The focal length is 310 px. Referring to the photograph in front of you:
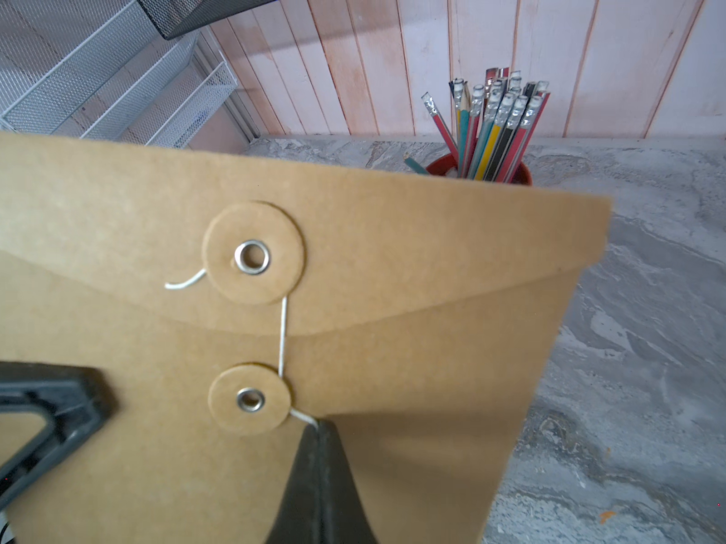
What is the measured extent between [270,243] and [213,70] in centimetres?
64.0

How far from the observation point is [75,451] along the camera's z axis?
0.249 ft

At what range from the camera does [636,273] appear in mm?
327

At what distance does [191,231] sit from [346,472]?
67 mm

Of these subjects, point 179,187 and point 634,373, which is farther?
point 634,373

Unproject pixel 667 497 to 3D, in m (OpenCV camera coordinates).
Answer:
(0.210, 0.147, 0.248)

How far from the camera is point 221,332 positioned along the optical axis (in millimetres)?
74

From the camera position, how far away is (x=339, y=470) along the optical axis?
73 mm

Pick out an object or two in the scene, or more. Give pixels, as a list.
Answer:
- white string (283, 330)

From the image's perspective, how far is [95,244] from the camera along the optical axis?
6.8 cm

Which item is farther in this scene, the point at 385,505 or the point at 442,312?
the point at 385,505

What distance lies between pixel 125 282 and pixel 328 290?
0.162 ft

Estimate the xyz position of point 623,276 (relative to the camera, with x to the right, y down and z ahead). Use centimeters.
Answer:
(24.4, 0.4, 32.8)

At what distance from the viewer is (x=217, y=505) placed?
9.0 cm

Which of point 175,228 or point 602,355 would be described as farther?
point 602,355

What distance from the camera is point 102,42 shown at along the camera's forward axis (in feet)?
1.317

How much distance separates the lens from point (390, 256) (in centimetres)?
8.1

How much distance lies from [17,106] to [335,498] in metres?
0.606
